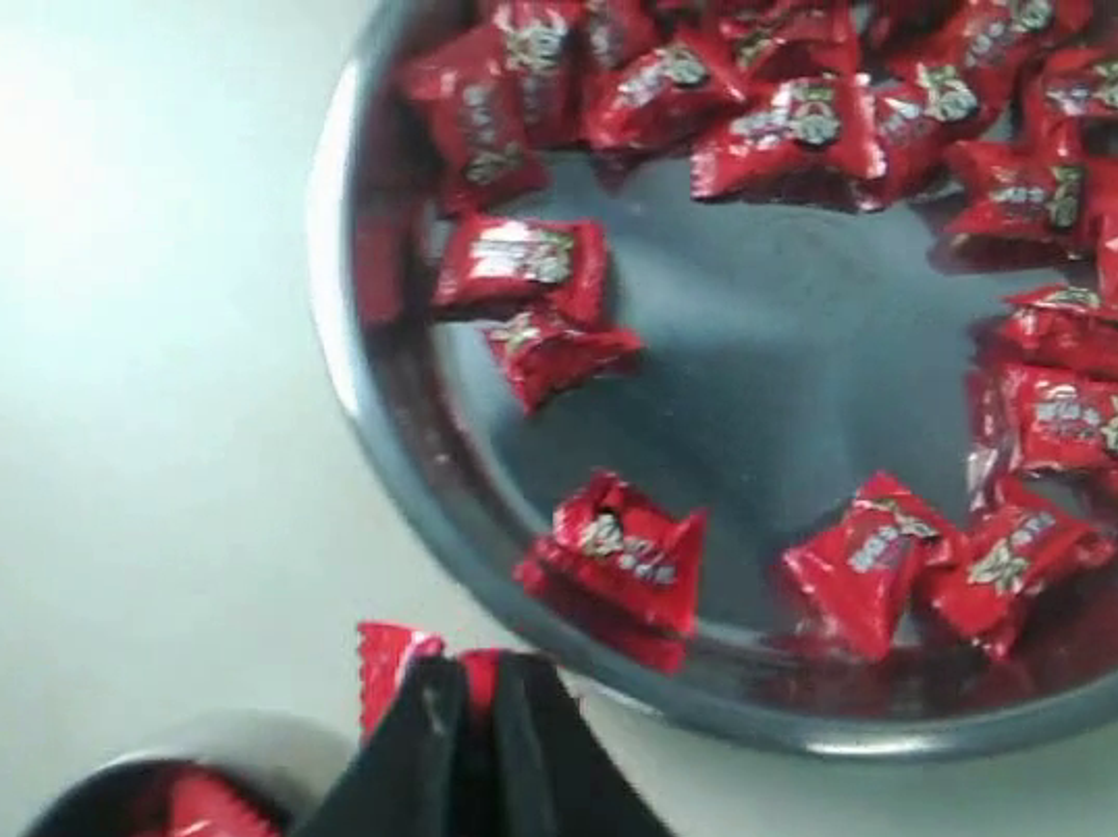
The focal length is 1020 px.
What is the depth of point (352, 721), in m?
0.254
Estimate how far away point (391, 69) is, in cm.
24.6
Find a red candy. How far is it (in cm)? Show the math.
Location: (501, 260)
Edge pixels: (446, 254), (604, 275)
Apparent size = √((604 - 446)² + (275 - 254)²) = 159 px
True size ≈ 4.1 cm
Distance from the camera = focal length · true size / apparent size = 1020 · 4.1 / 159 = 26.3 cm
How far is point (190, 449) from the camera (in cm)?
26.9
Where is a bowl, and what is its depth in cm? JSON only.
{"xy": [807, 331], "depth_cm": 25.9}
